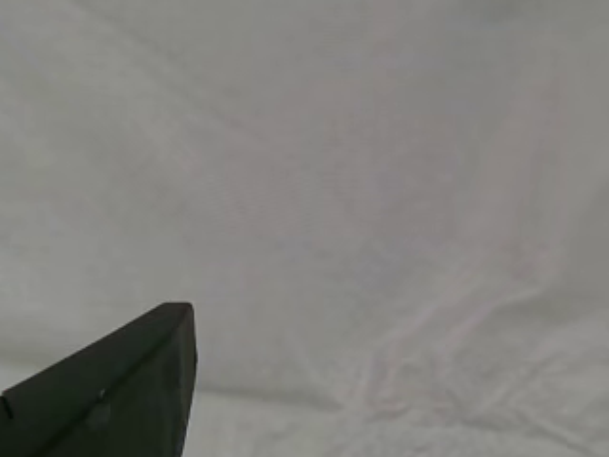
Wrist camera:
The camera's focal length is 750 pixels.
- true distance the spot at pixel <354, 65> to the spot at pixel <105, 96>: 8.8 centimetres
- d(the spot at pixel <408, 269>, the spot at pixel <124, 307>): 10.3 centimetres
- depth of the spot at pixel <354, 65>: 26.7 centimetres
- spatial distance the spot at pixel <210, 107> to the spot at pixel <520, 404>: 15.9 centimetres
